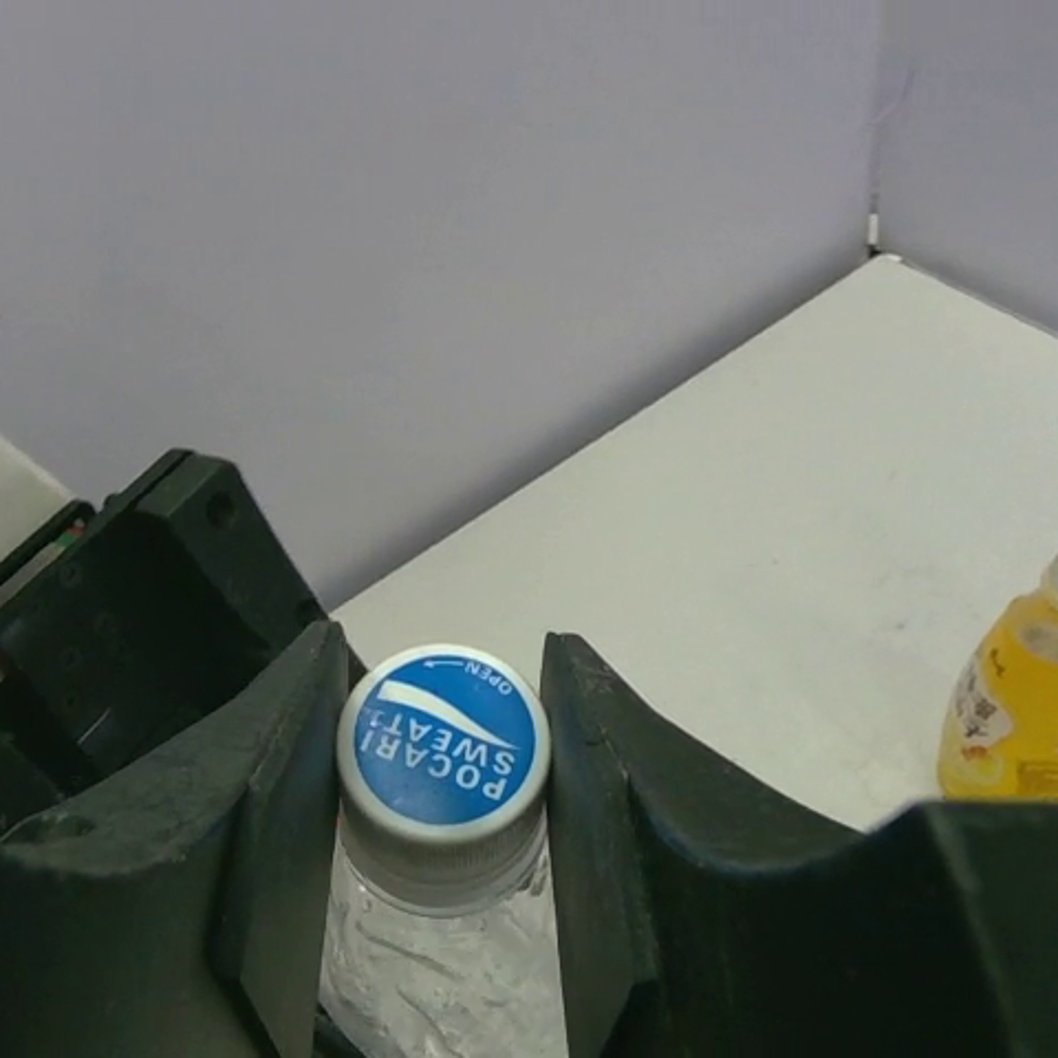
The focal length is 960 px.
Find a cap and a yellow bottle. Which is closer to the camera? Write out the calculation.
Cap: at (446, 748), depth: about 12.5 cm
Yellow bottle: at (1037, 699), depth: about 43.4 cm
Comparison: 12.5 < 43.4
Closer to the camera: cap
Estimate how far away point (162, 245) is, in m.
0.55
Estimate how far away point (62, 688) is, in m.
0.20
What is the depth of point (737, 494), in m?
0.74
